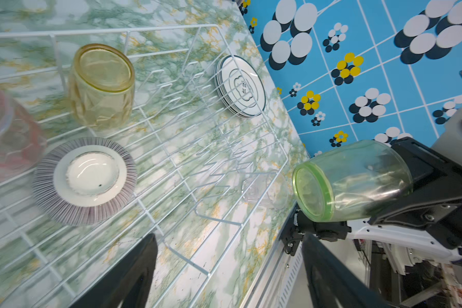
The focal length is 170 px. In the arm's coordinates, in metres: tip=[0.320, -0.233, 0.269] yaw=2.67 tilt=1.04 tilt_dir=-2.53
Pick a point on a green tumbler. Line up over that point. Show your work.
Green tumbler: at (350, 181)
Going straight down, the gripper lands at: (129, 229)
Offset right in the picture ≈ 0.137 m
Offset up in the picture ≈ 0.042 m
Picture right, in the arm's axes = (cos(yaw), sin(yaw)) = (cos(2.67), sin(2.67)) = (-0.891, 0.454)
Picture up, in the arm's axes = (-sin(yaw), cos(yaw)) = (-0.454, -0.891)
Move = offset right × picture right + offset up × picture up = 0.137 × (-0.891, 0.454) + 0.042 × (-0.454, -0.891) = (-0.141, 0.025) m
Target = tip + move = (0.320, -0.233) + (-0.141, 0.025) = (0.179, -0.208) m
Length of the move = √((-0.141)² + 0.025²) = 0.143 m
Already lined up (within 0.02 m)? 0.143 ≥ 0.02, so no
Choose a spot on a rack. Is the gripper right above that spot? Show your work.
Rack: at (145, 29)
Going straight down, the gripper lands at: (129, 229)
Offset right in the picture ≈ -0.052 m (measured parallel to the ground, though from here the point appears right of the landing spot)
Offset up in the picture ≈ 0.247 m
Picture right, in the arm's axes = (cos(yaw), sin(yaw)) = (cos(2.67), sin(2.67)) = (-0.891, 0.454)
Picture up, in the arm's axes = (-sin(yaw), cos(yaw)) = (-0.454, -0.891)
Move = offset right × picture right + offset up × picture up = -0.052 × (-0.891, 0.454) + 0.247 × (-0.454, -0.891) = (-0.066, -0.244) m
Target = tip + move = (0.320, -0.233) + (-0.066, -0.244) = (0.254, -0.477) m
Length of the move = √((-0.066)² + (-0.244)²) = 0.253 m
Lined up (within 0.02 m)? 0.253 ≥ 0.02, so no
